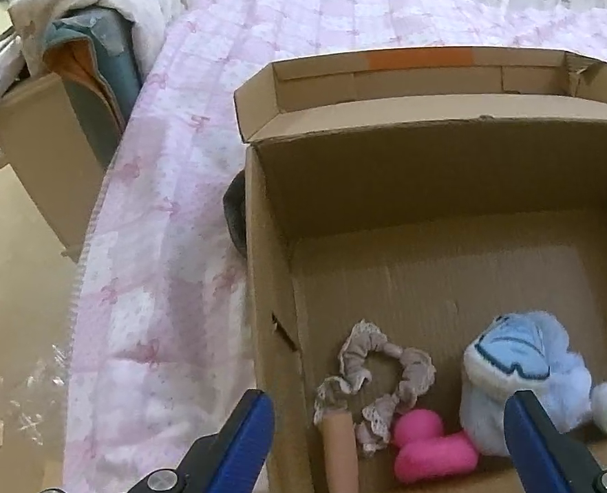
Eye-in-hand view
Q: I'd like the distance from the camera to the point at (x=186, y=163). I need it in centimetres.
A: ~40.5 cm.
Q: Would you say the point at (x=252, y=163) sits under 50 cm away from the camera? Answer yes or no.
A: Yes.
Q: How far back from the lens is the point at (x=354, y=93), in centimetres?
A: ~36.6 cm.
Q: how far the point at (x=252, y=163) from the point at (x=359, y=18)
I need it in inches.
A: ~24.7 in.
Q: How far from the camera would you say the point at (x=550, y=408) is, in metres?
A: ~0.184 m.
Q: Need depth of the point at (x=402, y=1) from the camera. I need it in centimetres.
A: ~70.0 cm.
